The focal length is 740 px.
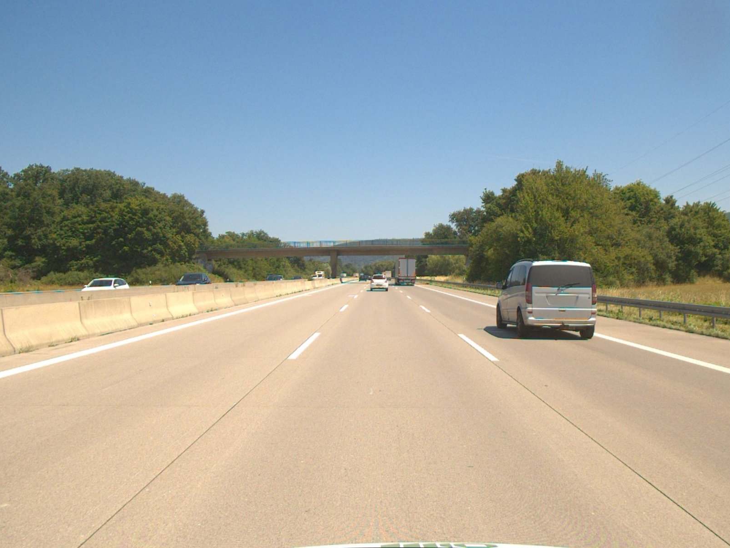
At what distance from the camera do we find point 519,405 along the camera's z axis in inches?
344

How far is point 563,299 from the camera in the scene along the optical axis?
55.0ft

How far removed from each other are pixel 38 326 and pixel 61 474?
10464 millimetres

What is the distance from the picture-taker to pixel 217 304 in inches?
1235

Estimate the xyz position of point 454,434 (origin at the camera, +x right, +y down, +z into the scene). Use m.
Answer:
(0.87, 1.48, 7.16)

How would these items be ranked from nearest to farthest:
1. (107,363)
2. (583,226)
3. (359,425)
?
1. (359,425)
2. (107,363)
3. (583,226)

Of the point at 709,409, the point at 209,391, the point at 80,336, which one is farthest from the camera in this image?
the point at 80,336

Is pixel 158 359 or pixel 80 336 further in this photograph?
pixel 80 336

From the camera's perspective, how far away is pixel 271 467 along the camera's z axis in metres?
5.90

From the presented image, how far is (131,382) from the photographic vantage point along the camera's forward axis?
10419 millimetres

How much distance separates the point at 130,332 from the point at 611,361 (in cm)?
1193

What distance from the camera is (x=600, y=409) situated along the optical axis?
27.4 feet

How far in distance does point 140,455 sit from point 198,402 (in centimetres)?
257

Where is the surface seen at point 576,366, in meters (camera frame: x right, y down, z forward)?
(3.59, 1.51, 12.39)

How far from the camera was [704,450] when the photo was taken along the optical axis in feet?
21.1

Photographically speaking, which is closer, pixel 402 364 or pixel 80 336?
pixel 402 364

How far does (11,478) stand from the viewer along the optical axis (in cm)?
559

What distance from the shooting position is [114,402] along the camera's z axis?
8.81m

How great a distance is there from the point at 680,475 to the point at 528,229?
2787 inches

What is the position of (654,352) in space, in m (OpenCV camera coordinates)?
(5.96, 1.54, 14.93)

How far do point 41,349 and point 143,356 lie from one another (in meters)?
2.46

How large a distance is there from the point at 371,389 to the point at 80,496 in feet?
16.6

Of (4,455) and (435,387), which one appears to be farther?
(435,387)
